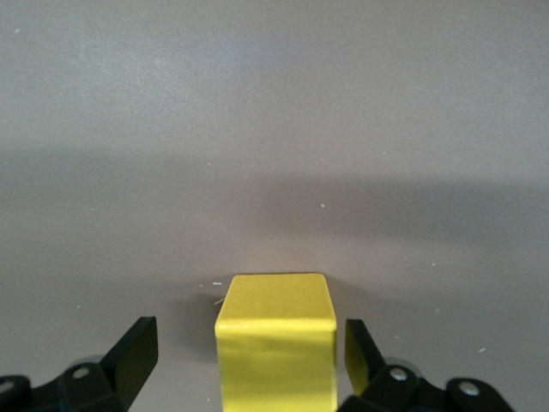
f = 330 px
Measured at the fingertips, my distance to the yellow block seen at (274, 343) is 31 millimetres.
